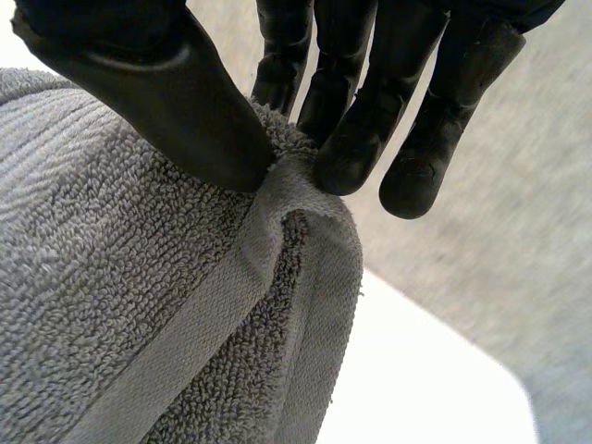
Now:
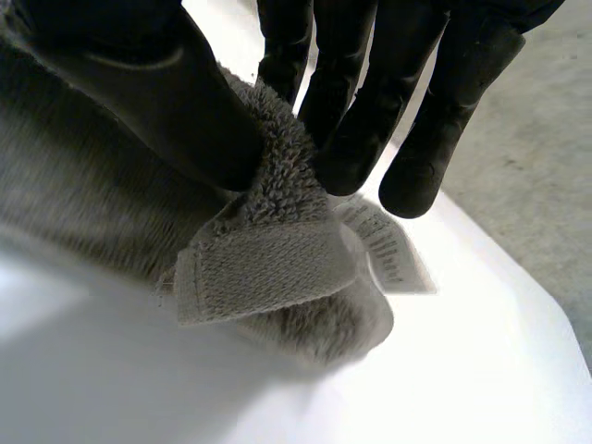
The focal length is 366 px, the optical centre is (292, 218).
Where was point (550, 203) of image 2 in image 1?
[485, 289]
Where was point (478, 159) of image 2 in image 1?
[415, 257]
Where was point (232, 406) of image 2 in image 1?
out of view
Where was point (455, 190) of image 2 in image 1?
[402, 285]
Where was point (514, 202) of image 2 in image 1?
[454, 291]
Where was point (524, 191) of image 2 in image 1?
[459, 280]
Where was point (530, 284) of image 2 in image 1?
[482, 369]
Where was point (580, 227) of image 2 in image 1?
[515, 308]
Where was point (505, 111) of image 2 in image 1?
[427, 215]
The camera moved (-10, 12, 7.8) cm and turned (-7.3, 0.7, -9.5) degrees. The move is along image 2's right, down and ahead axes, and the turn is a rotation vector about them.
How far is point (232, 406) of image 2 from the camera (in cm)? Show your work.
Same point in image 1: out of view, so can't triangulate
Estimated depth ≈ 14.1 cm
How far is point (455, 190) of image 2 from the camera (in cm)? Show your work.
Same point in image 1: (402, 285)
Lens distortion: small
Without the rotation = (402, 285) rotated by (7.3, -0.7, 9.5) degrees = (387, 254)
Parallax in x = 387 − 455 = -68 px
Pixels from centre = 387 − 292 = 95 px
Depth = (focal length × move right − pixels from centre × move ahead) / parallax = (366 × (-10) − 95 × 7.8) / (-68) = (-3660 − 741) / (-68) = -4401 / (-68) = 64.7 cm
